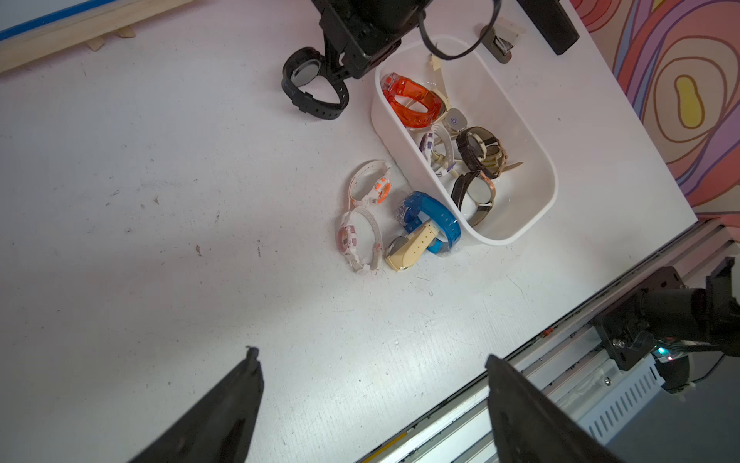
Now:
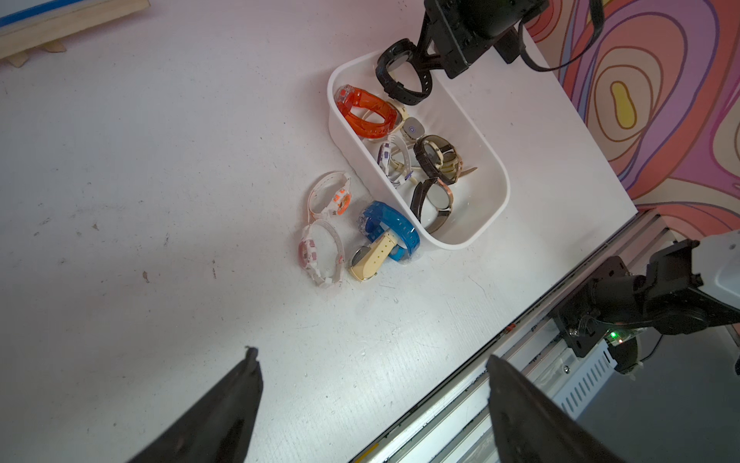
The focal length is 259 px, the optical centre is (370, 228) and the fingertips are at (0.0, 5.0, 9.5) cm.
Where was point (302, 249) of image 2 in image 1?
[342, 234]
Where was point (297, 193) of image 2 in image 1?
[338, 180]
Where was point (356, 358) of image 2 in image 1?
[389, 346]
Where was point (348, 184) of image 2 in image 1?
[389, 173]
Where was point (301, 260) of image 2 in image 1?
[341, 245]
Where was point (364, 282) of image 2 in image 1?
[400, 272]
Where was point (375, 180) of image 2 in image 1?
[418, 169]
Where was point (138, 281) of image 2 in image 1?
[191, 254]
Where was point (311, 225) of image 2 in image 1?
[352, 211]
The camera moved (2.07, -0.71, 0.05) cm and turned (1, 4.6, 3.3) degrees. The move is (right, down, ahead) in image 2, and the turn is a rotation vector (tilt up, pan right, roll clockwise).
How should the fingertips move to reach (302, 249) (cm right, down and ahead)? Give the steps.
Match in image 1: (342, 234)
Lens distortion: small
Corrected for the turn = (342, 234) rotated by (-1, -4.6, -3.3) degrees = (321, 241)
Disparity in x = 321 - 302 = 19 px
Pixels from centre = 321 - 370 = -49 px
Depth = (focal length * move right - pixels from centre * move ahead) / disparity = (259 * 2.07 - (-49) * 0.05) / 19 = (536.13 - (-2.45)) / 19 = 538.58 / 19 = 28.3 cm
Right of the camera = (x - centre x) * depth / focal length = (302 - 370) * 28.3 / 259 = -7.4 cm
Down from the camera = (y - centre y) * depth / focal length = (249 - 228) * 28.3 / 259 = 2.3 cm
From the fingertips = (right, down, depth) - fingertips = (-7.4, 2.3, 28.3) - (0.0, 5.0, 9.5) = (-7.4, -2.7, 18.8) cm
Would the fingertips close on that exact spot? no
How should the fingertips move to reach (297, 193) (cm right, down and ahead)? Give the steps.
Match in image 1: (338, 180)
Lens distortion: small
Corrected for the turn = (338, 180) rotated by (-1, -4.6, -3.3) degrees = (314, 187)
Disparity in x = 314 - 297 = 17 px
Pixels from centre = 314 - 370 = -56 px
Depth = (focal length * move right - pixels from centre * move ahead) / disparity = (259 * 2.07 - (-56) * 0.05) / 17 = (536.13 - (-2.8)) / 17 = 538.93 / 17 = 31.7 cm
Right of the camera ≈ -9.0 cm
Down from the camera ≈ -4.0 cm
From the fingertips = (right, down, depth) - fingertips = (-9.0, -4.0, 31.7) - (0.0, 5.0, 9.5) = (-9.0, -9.0, 22.2) cm
Would the fingertips close on that exact spot? no
